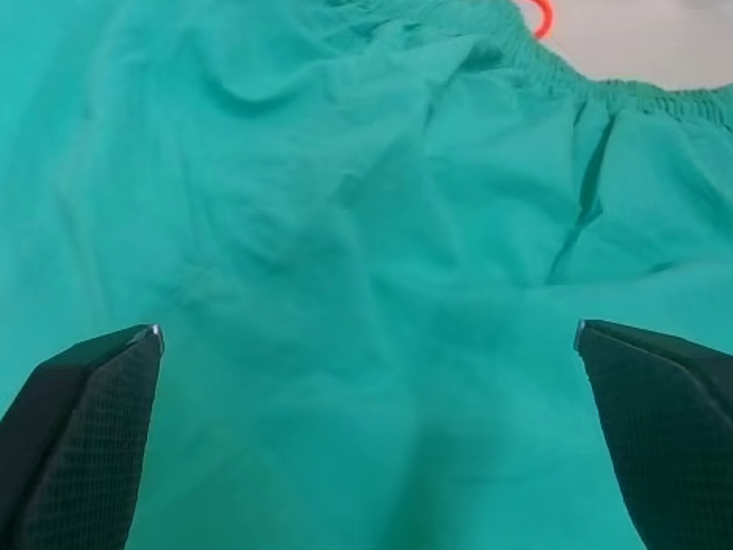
Q1. What's the distance to pixel x=539, y=162 from the camera position?
A1. 8.7in

Q2. Which one is less deep in the scene, pixel x=657, y=77 or pixel x=530, y=171?
A2. Pixel x=530, y=171

Q3. Quick one: depth of pixel x=440, y=8?
A3. 10.4in

